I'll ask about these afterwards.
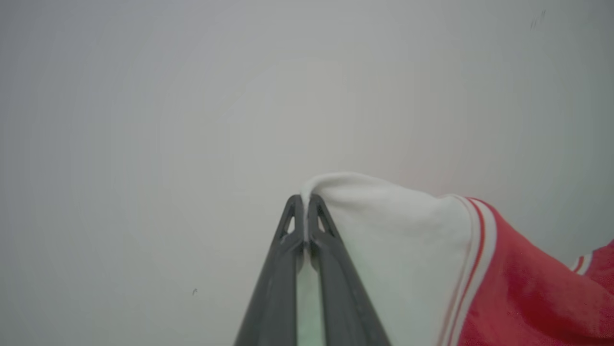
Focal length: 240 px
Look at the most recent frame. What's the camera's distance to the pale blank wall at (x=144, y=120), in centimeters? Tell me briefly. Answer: It's about 23.4 centimeters away.
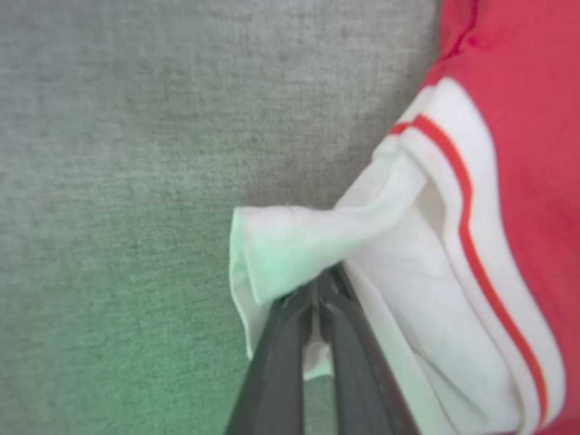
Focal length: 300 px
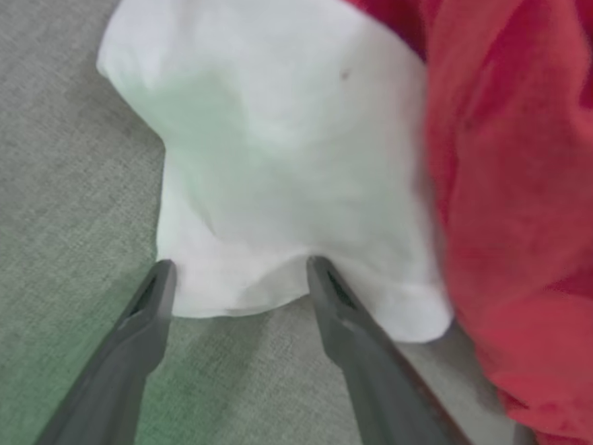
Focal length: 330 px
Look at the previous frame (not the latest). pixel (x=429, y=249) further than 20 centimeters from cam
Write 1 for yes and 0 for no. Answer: 0
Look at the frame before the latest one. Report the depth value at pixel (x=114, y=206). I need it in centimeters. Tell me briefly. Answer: Around 8.7 centimeters.
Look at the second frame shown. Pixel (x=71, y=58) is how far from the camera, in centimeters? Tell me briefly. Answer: I'd estimate 7.6 centimeters.
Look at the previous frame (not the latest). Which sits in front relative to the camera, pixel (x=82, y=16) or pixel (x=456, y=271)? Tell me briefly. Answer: Pixel (x=82, y=16), it seems.
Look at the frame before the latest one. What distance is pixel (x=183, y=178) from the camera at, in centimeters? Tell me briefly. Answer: Roughly 8.8 centimeters.
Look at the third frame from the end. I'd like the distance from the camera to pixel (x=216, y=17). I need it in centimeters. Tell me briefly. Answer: 22.4 centimeters or so.
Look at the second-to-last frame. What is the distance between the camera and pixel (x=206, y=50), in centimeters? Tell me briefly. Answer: The camera is 8.0 centimeters from pixel (x=206, y=50).
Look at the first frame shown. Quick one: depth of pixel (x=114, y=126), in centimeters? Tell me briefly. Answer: It's about 23.1 centimeters away.
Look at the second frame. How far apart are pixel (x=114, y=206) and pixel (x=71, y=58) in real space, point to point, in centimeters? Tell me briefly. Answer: My estimate is 4.0 centimeters.
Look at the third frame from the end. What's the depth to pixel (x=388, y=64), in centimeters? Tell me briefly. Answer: Maybe 23.5 centimeters.
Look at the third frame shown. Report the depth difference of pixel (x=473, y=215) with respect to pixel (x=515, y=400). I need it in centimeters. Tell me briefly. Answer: -4.8 centimeters.
